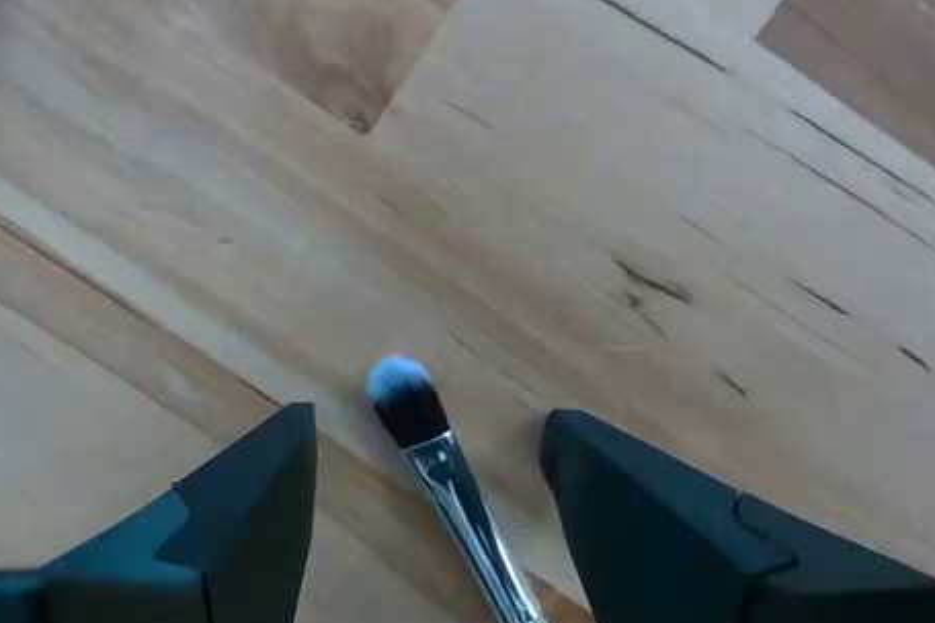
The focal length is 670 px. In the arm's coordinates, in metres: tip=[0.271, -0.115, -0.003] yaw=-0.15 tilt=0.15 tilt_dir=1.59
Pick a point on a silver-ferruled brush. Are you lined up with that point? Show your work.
Silver-ferruled brush: at (448, 486)
Where the gripper would land: (447, 439)
Offset right in the image ≈ 0.000 m
Offset up in the image ≈ -0.007 m
Image right, in the arm's axes = (cos(yaw), sin(yaw)) = (cos(-0.15), sin(-0.15)) = (0.989, -0.149)
Image up, in the arm's axes = (-sin(yaw), cos(yaw)) = (0.149, 0.989)
Move = offset right × image right + offset up × image up = 0.000 × (0.989, -0.149) + (-0.007) × (0.149, 0.989) = (-0.001, -0.007) m
Goal = tip + move = (0.271, -0.115) + (-0.001, -0.007) = (0.270, -0.122) m
Length of the move = √((-0.001)² + (-0.007)²) = 0.007 m
Lined up (within 0.02 m)? 0.007 < 0.02, so yes
